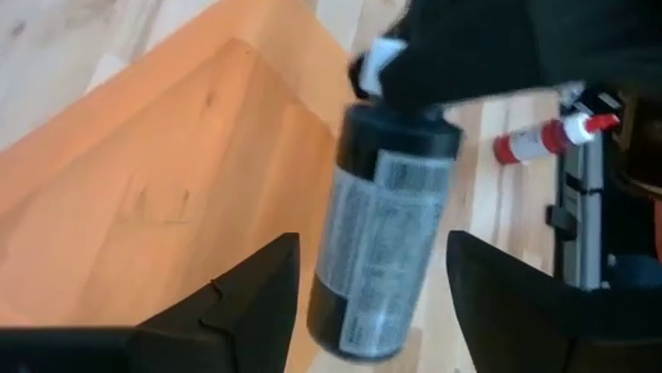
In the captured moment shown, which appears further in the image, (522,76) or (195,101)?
(195,101)

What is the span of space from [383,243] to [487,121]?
41.2 cm

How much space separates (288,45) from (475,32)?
0.247 meters

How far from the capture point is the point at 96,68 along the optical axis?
0.891 feet

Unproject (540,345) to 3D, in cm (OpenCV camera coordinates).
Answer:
(3.3, 2.5, 6.4)

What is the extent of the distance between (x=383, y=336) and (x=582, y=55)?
0.089m

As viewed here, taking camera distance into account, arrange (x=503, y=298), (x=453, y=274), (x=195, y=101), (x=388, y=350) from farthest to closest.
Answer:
(x=195, y=101), (x=388, y=350), (x=453, y=274), (x=503, y=298)

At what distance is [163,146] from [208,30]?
84 millimetres

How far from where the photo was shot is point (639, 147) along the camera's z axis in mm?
151

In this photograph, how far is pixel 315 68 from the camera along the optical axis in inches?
12.48

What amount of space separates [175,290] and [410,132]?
22.5 cm

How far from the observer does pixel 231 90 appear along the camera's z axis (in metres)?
0.317

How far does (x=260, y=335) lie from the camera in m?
0.072

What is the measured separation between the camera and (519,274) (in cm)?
7.8

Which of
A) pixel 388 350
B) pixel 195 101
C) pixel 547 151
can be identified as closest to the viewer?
pixel 388 350

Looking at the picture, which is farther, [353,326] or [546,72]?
[353,326]

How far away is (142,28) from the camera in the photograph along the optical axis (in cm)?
29.1

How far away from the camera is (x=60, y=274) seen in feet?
0.793

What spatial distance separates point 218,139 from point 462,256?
0.246 m

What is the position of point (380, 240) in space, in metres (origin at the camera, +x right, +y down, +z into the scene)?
(0.013, 0.014, 0.110)

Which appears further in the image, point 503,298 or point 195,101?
point 195,101

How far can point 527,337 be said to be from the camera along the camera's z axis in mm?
68

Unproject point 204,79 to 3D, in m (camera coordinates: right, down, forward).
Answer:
(-0.094, -0.079, 0.307)
